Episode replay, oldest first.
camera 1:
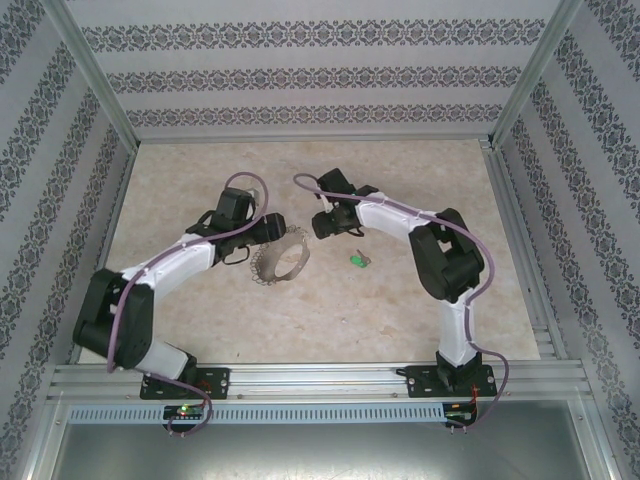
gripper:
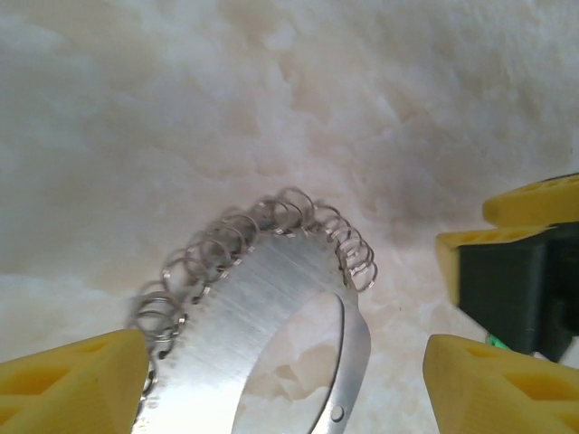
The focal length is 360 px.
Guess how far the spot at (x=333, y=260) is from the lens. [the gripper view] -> Approximately 21.9 cm
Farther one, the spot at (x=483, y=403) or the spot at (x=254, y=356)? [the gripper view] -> The spot at (x=254, y=356)
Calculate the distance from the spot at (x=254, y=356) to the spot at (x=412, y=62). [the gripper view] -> Approximately 24.4 cm
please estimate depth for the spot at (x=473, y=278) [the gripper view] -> Approximately 17.2 cm
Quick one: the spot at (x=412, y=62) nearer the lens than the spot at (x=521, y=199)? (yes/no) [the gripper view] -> No
